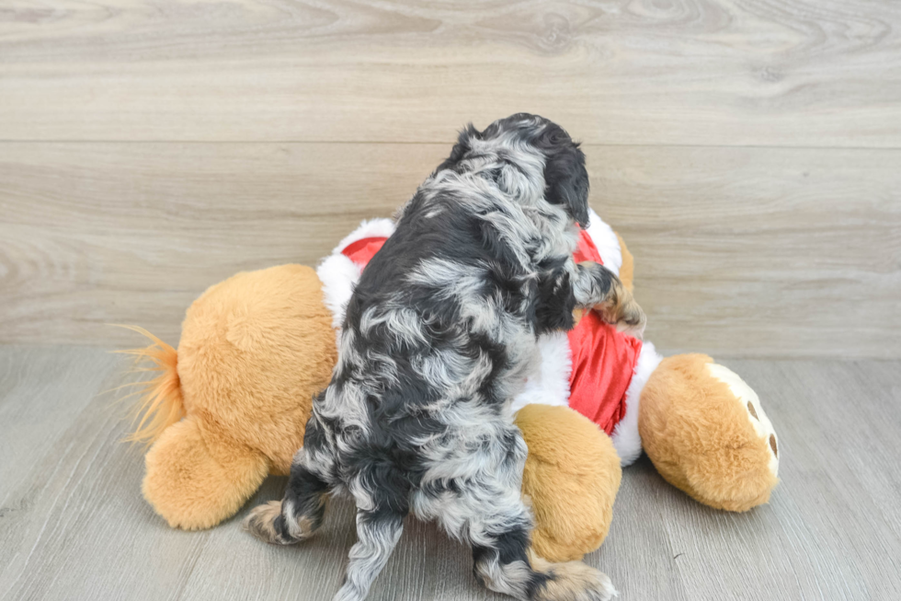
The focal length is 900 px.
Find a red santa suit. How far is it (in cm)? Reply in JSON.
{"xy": [567, 357], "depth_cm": 63.5}
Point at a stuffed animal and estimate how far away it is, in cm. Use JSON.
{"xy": [557, 405], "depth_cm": 62.8}
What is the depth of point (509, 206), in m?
0.58
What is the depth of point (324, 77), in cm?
70.8
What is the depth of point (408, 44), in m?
0.69
